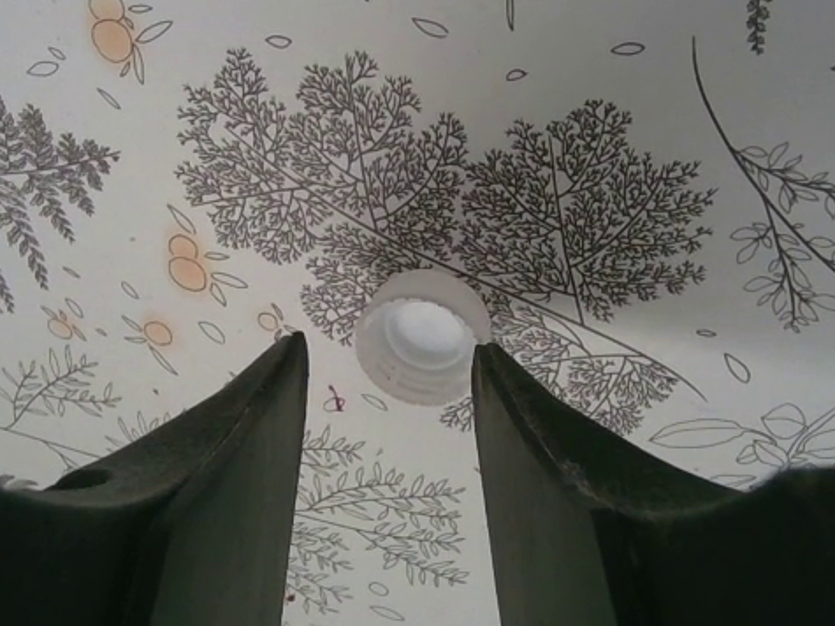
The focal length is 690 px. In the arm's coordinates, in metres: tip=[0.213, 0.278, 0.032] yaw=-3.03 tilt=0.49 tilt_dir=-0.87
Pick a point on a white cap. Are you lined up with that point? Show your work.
White cap: at (424, 336)
Spot straight below the gripper: (406, 321)
Gap right in the picture ≈ 0.005 m
Gap up in the picture ≈ -0.004 m
Picture right, in the arm's axes = (cos(yaw), sin(yaw)) = (cos(-3.03), sin(-3.03)) = (-0.994, -0.111)
Picture up, in the arm's axes = (-sin(yaw), cos(yaw)) = (0.111, -0.994)
Move = gap right × picture right + gap up × picture up = 0.005 × (-0.994, -0.111) + (-0.004) × (0.111, -0.994) = (-0.005, 0.003) m
Target = tip + move = (0.213, 0.278) + (-0.005, 0.003) = (0.208, 0.281) m
Length of the move = √((-0.005)² + 0.003²) = 0.006 m
Lined up (within 0.02 m)? 0.006 < 0.02, so yes
